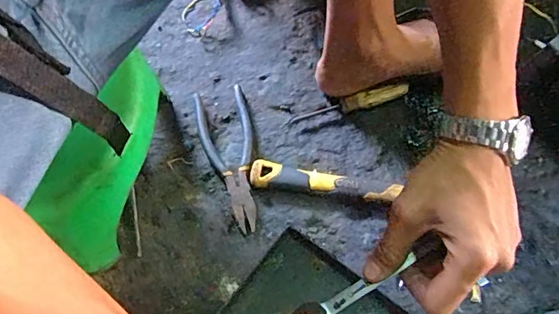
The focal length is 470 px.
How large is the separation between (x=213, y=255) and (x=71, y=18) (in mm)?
320

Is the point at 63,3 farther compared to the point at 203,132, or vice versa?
the point at 203,132

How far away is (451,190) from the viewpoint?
321 mm

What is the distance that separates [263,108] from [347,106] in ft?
0.37

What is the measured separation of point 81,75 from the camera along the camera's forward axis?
1.115 ft

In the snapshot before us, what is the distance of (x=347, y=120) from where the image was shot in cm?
62.5

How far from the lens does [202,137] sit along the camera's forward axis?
1.982 ft

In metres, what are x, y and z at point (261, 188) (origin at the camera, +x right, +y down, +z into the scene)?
(-0.023, 0.039, 0.591)

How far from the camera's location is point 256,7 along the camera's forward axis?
2.249 ft

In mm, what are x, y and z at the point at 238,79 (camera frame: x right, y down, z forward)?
(-57, -107, 650)

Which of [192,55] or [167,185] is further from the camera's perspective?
[192,55]

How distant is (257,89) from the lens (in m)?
0.64

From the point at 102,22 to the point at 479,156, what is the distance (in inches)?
10.91

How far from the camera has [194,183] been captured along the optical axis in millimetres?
592

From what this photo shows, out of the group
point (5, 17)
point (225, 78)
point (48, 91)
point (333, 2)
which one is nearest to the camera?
point (5, 17)

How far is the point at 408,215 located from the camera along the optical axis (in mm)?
334

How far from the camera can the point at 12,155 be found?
0.31 m

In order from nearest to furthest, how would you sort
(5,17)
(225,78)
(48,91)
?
(5,17), (48,91), (225,78)

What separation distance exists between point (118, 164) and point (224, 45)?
0.925 feet

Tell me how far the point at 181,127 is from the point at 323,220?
223 mm

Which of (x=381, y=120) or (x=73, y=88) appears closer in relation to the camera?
(x=73, y=88)

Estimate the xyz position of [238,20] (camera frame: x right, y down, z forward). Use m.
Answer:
(-0.060, -0.197, 0.681)

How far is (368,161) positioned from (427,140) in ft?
0.29
